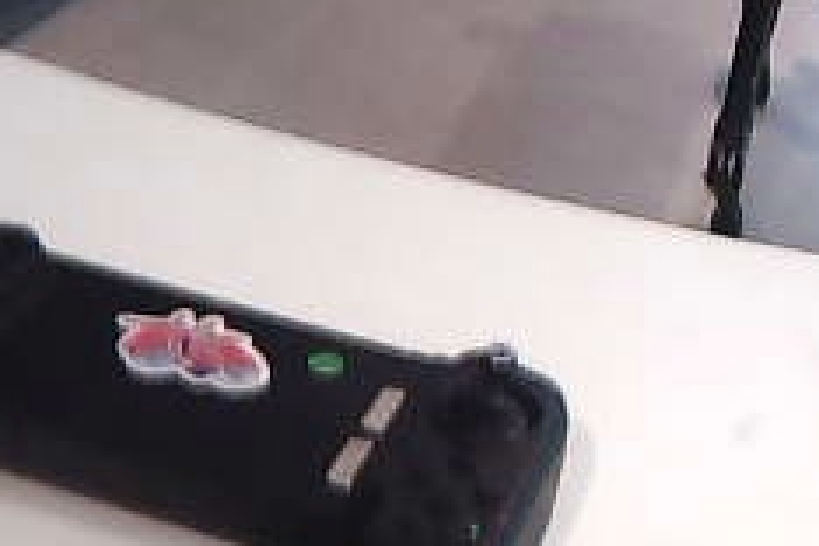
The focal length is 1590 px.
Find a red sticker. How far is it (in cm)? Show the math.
Position in the image: (180, 344)
Edges: (120, 336), (268, 363)
Size in the image = sqrt((268 - 120)**2 + (363 - 336)**2) = 150 px
Real size ~ 4.4 cm
Distance = focal length * real size / size in the image = 1590 * 4.4 / 150 = 46.6 cm
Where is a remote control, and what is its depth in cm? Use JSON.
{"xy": [390, 467], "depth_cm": 40.7}
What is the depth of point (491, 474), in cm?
40.4
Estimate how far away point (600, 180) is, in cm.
205.1
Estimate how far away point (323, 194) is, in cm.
58.5
